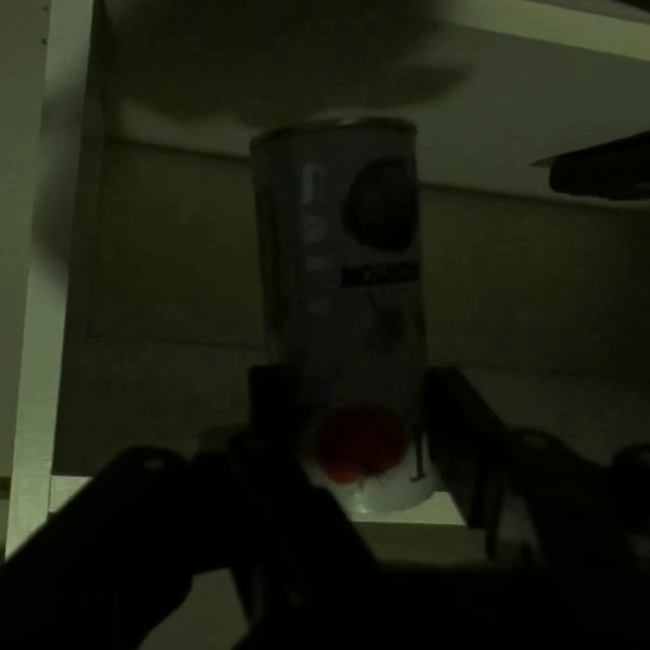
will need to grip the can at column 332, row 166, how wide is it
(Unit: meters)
approx. 0.04 m
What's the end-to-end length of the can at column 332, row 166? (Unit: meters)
approx. 0.09 m
